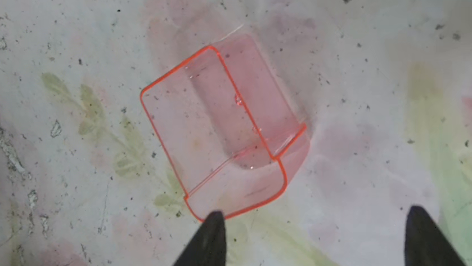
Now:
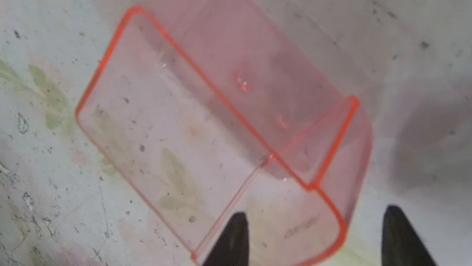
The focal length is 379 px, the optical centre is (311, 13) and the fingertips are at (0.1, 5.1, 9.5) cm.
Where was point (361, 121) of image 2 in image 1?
[304, 138]
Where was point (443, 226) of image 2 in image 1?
[350, 216]
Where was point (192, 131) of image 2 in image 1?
[196, 144]
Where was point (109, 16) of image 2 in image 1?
[157, 59]
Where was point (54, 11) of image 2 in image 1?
[117, 50]
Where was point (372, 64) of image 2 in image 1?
[315, 108]
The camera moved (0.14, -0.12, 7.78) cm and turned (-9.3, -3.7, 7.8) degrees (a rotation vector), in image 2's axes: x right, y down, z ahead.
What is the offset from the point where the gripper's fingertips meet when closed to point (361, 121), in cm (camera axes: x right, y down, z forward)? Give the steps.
Same point in image 1: (304, 138)
Lens distortion: small, but non-square pixels can throw off triangulation
Depth ≈ 10.0 cm
Right of the camera ≈ 1.3 cm
Down from the camera ≈ 2.6 cm
From the fingertips = (right, down, depth) − fingertips = (1.3, 2.6, 10.0) − (0.1, 5.1, 9.5) = (1.2, -2.5, 0.5) cm
Would closing now pinch that exact spot? no
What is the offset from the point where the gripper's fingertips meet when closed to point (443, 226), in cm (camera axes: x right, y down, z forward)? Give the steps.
Same point in image 1: (350, 216)
Lens distortion: small
With the camera's turn undone = (350, 216) rotated by (9.3, 3.7, -7.8) degrees = (393, 136)
Disparity in y = 136 − 226 = -90 px
Pixels from centre = 136 − 13 = 123 px
Depth = (focal length × move down − pixels from centre × move ahead) / disparity = (379 × (-0.12) − 123 × 7.78) / (-90) = (-45.48 − 956.94) / (-90) = -1002.42 / (-90) = 11.1 cm
Right of the camera ≈ 3.9 cm
Down from the camera ≈ 5.8 cm
From the fingertips = (right, down, depth) − fingertips = (3.9, 5.8, 11.1) − (0.1, 5.1, 9.5) = (3.8, 0.7, 1.6) cm
Would closing now pinch that exact spot? maybe
